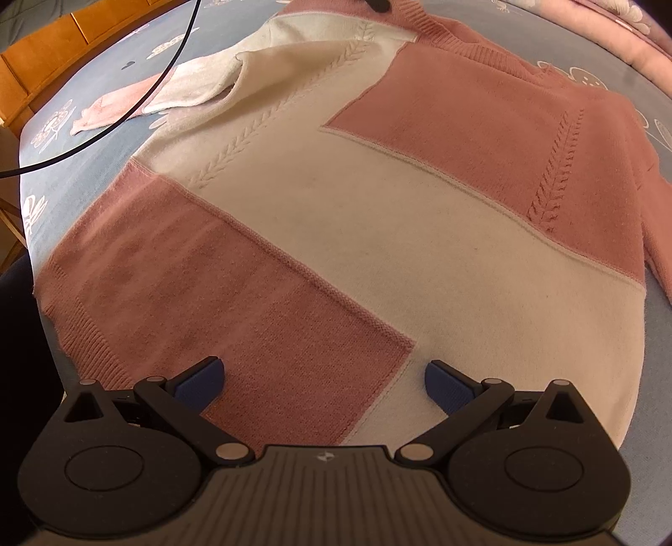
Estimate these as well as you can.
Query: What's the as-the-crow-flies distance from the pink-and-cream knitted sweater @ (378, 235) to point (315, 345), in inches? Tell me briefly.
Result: The 3D distance between the pink-and-cream knitted sweater @ (378, 235) and point (315, 345) comes to 2.9 in.
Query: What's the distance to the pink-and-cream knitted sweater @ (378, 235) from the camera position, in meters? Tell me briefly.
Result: From where the picture was taken, the pink-and-cream knitted sweater @ (378, 235) is about 0.180 m away.
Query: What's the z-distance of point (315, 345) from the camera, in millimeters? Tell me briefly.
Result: From the lens, point (315, 345) is about 164 mm away.
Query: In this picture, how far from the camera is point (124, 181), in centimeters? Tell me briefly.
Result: Point (124, 181) lies at roughly 25.0 cm from the camera.
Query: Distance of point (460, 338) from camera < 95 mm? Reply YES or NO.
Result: NO.
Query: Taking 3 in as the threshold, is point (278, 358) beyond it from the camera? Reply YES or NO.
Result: YES.
